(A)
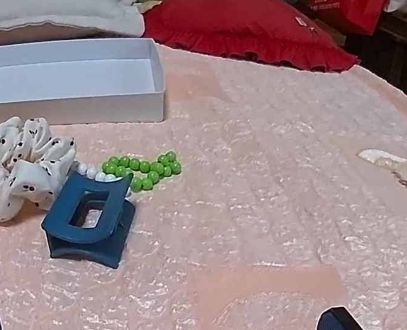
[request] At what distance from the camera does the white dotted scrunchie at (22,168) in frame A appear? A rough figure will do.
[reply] Approx. 236 millimeters
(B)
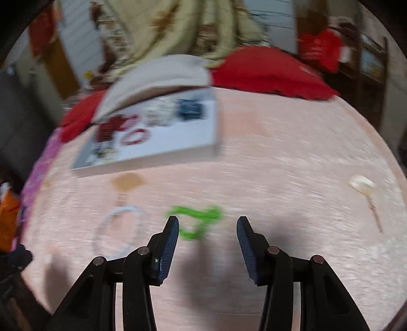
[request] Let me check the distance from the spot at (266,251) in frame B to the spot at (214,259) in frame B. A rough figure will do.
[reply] Approx. 89 millimeters
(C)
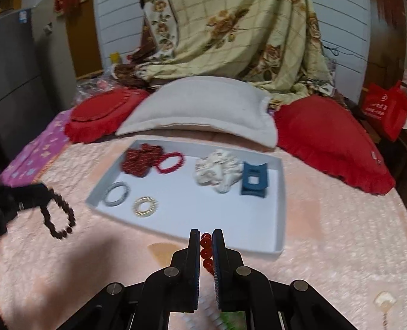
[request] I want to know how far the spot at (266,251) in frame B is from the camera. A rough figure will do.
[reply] Approx. 75 millimeters
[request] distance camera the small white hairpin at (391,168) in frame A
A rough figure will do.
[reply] Approx. 372 millimeters
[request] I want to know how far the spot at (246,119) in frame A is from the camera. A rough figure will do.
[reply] Approx. 409 millimeters
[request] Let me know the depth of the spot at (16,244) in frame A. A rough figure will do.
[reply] Approx. 230 millimeters
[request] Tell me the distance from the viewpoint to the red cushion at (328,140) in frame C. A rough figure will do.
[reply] Approx. 370 millimeters
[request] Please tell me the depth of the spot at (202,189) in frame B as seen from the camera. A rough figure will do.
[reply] Approx. 204 millimeters
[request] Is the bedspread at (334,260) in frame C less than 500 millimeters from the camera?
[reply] Yes
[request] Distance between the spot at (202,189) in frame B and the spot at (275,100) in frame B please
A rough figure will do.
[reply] Approx. 281 millimeters
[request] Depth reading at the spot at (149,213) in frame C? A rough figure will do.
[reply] Approx. 293 millimeters
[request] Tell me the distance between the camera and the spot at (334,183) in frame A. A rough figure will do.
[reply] Approx. 333 millimeters
